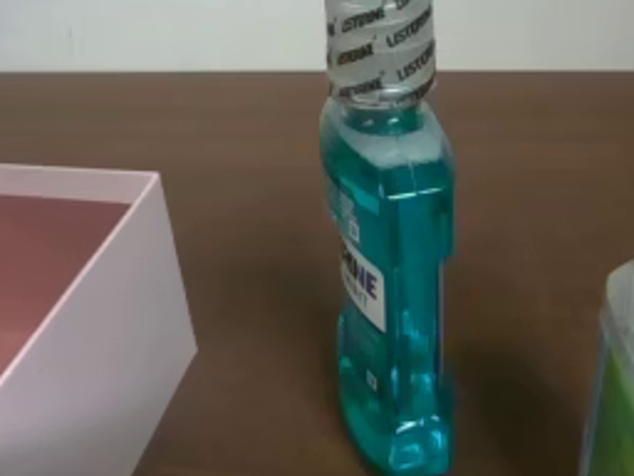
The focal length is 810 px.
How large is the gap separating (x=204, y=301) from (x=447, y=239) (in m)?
0.19

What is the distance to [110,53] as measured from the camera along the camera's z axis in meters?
0.66

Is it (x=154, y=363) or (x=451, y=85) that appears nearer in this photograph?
(x=154, y=363)

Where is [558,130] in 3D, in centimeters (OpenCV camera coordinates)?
(16.0, -7.1, 52.0)

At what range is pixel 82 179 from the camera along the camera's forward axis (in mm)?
329

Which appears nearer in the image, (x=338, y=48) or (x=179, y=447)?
(x=338, y=48)

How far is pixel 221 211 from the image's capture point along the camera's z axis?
1.534 feet

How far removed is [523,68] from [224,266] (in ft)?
1.02

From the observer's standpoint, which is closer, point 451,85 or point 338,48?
point 338,48

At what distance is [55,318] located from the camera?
25.1 cm

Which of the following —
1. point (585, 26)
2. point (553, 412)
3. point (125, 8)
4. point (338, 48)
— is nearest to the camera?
point (338, 48)

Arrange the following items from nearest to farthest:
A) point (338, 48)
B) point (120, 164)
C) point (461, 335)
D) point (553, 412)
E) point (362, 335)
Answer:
point (338, 48), point (362, 335), point (553, 412), point (461, 335), point (120, 164)

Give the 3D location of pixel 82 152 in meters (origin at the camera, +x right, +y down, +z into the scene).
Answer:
(-0.158, -0.059, 0.548)

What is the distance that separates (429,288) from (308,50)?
0.42 metres

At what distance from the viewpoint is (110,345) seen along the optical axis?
0.29 meters

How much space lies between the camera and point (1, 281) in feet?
1.23

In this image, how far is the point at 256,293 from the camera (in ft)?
1.32

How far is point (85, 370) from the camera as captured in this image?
0.27 meters

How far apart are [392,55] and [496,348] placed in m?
0.18

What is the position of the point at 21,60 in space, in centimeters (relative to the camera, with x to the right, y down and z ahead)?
(-24.9, -15.0, 68.0)

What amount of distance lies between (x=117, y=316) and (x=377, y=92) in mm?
130

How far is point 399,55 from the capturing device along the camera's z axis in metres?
0.22

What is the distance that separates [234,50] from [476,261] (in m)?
0.32
